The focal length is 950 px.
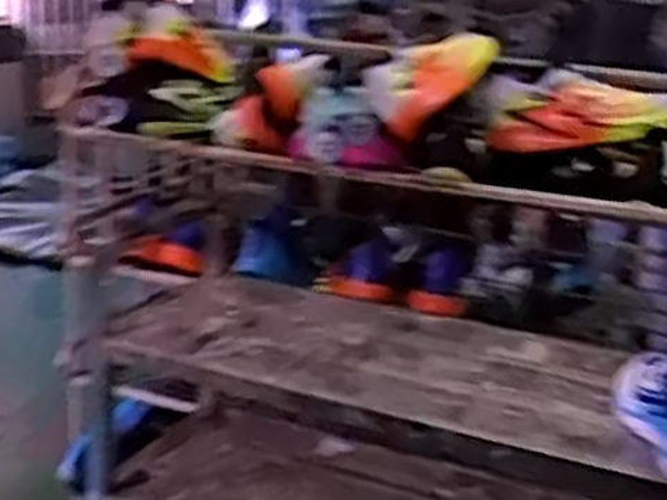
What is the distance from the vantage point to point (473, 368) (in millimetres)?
1105

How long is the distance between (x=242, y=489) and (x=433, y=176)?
1.542ft

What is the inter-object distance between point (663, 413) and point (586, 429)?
88 millimetres

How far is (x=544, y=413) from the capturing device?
3.301 feet

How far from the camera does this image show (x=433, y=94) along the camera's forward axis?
1.24 meters

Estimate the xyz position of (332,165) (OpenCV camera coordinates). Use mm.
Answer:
(-2, -117, 1314)

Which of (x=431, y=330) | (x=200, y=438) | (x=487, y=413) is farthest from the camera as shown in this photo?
(x=200, y=438)

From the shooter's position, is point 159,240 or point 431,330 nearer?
point 431,330

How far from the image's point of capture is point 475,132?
124.0 cm

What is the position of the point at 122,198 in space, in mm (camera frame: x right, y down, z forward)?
(-334, -81, 1504)

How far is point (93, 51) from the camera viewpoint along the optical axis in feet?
4.69

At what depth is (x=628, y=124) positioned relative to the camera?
1.21 m

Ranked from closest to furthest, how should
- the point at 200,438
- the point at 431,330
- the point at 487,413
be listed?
the point at 487,413, the point at 431,330, the point at 200,438

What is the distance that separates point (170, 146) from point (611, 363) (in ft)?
2.23

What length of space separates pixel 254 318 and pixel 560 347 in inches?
15.19

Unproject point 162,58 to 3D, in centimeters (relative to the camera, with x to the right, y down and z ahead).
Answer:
(-25.1, -28.1, 139.2)

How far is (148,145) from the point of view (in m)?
1.40

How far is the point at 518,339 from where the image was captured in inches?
46.16

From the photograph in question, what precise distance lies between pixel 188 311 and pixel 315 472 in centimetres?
27.1

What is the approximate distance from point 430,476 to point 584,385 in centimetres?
27.2

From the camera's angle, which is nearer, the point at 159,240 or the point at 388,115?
the point at 388,115

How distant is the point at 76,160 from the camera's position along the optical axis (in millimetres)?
1452

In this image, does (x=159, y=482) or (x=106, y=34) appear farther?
(x=106, y=34)
